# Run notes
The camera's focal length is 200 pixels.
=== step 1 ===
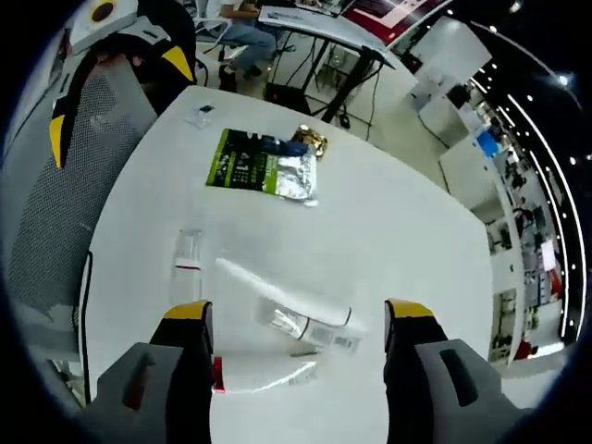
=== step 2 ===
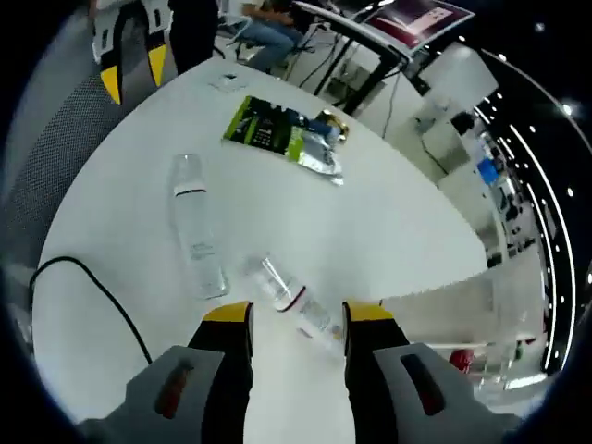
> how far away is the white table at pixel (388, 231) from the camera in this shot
About 10.4 inches
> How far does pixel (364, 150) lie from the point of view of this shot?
About 12.7 inches
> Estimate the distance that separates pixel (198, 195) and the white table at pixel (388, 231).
About 9.8 inches
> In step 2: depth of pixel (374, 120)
About 64.4 inches
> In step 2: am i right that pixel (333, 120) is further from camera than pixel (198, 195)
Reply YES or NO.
YES
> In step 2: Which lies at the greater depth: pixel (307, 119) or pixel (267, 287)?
Pixel (307, 119)
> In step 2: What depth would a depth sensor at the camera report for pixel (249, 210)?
About 7.2 inches
